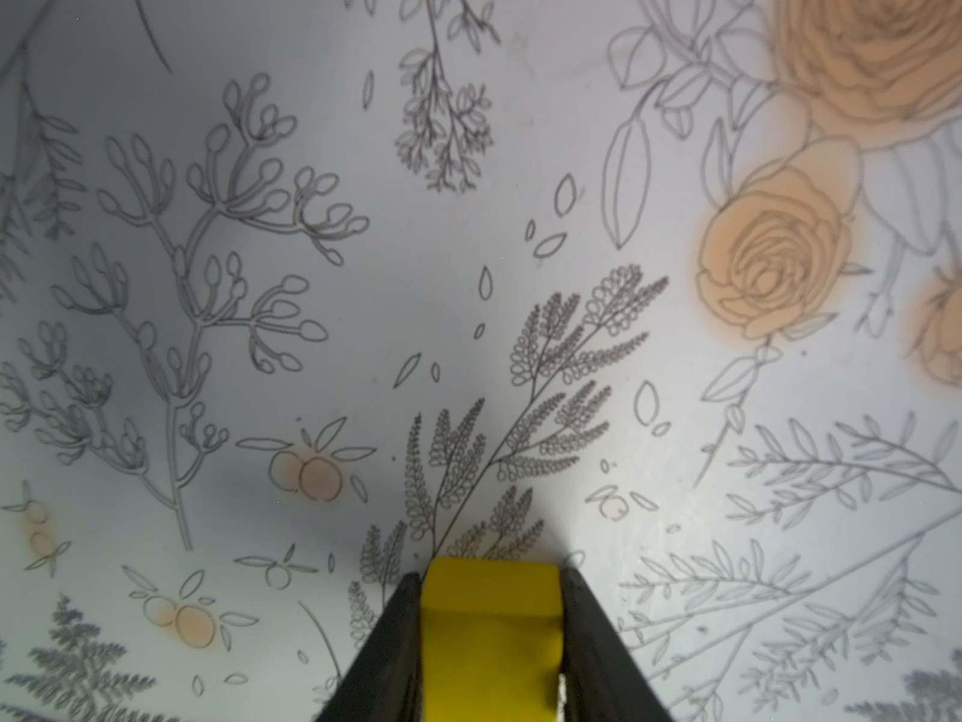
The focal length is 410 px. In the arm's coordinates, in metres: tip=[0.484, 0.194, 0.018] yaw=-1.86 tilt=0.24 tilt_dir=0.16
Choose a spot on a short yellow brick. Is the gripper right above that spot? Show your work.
Short yellow brick: pixel (489, 604)
Spot straight below the gripper: (489, 594)
Error right in the image ≈ 0.002 m
Error up in the image ≈ 0.008 m, after correcting for the viewing angle (in raw pixels, the point is below the landing spot)
Image right, in the arm's axes = (cos(yaw), sin(yaw)) = (cos(-1.86), sin(-1.86)) = (-0.285, -0.958)
Image up, in the arm's axes = (-sin(yaw), cos(yaw)) = (0.958, -0.285)
Move = error right × image right + error up × image up = 0.002 × (-0.285, -0.958) + 0.008 × (0.958, -0.285) = (0.007, -0.004) m
Target = tip + move = (0.484, 0.194) + (0.007, -0.004) = (0.491, 0.190) m
Length of the move = √(0.007² + (-0.004)²) = 0.008 m
Lined up (within 0.02 m)? 0.008 < 0.02, so yes
